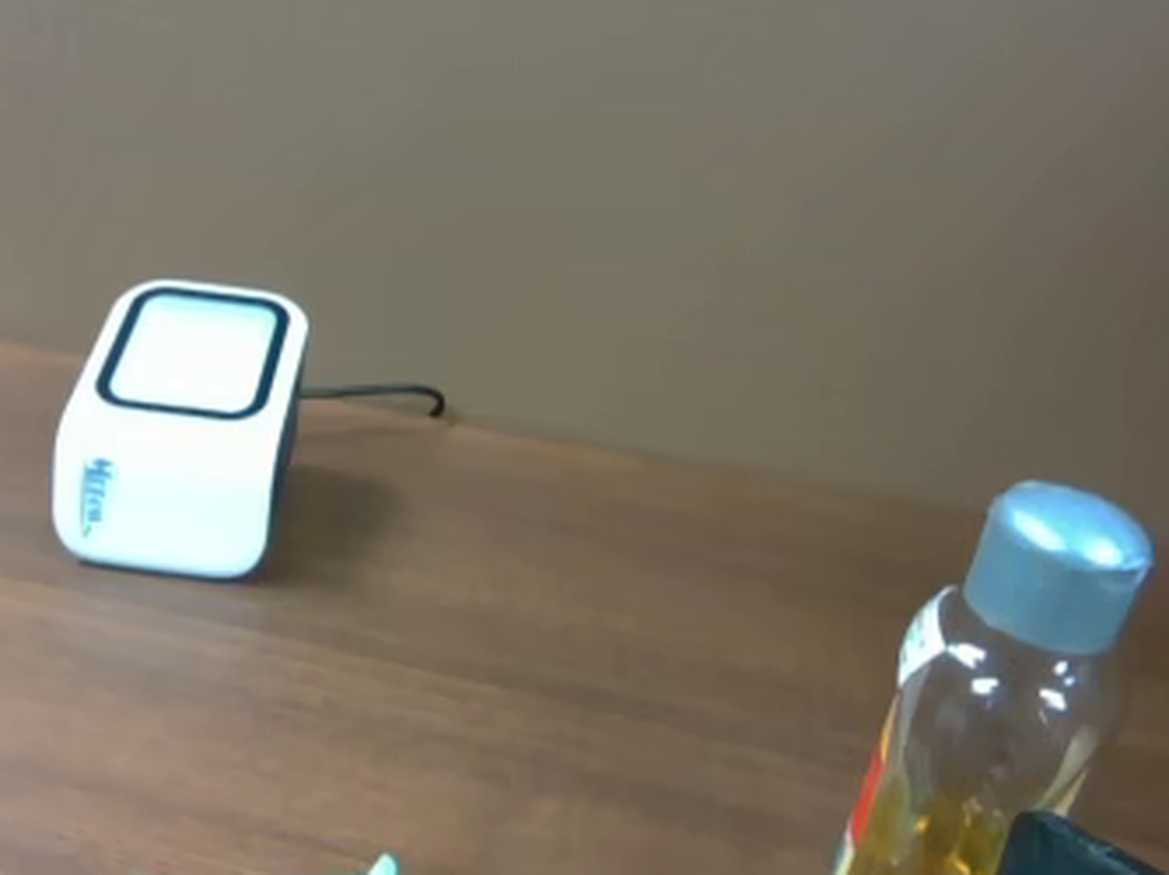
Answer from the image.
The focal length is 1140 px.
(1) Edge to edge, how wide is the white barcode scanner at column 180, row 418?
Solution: 0.093 meters
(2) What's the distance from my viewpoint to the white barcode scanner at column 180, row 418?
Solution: 0.462 meters
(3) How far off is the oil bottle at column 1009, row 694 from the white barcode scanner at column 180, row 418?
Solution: 0.326 meters
